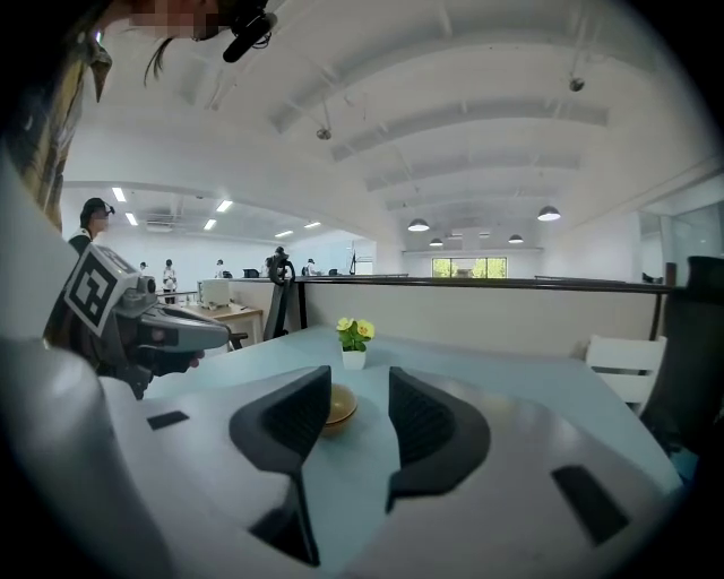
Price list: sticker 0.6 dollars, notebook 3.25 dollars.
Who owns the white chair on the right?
I can't tell who owns the chair from a photo.
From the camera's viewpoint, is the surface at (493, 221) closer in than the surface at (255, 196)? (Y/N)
N
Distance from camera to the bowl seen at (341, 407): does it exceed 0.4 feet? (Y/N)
Y
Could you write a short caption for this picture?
A gripper's view across a pale blue tabletop in a bright, open workspace.
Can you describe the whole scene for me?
Two dark gripper jaws reach over a light blue table holding a small bowl and a white pot of yellow flowers. Another gripper device with a black-and-white marker is on the left, and a low partition runs behind the table. Beyond it is a large white room with hanging lamps, a curved ceiling and several people in the background.
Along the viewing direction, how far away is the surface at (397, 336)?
2.4 feet
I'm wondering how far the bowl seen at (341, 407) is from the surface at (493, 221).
20.8 feet
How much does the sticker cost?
0.6 dollars
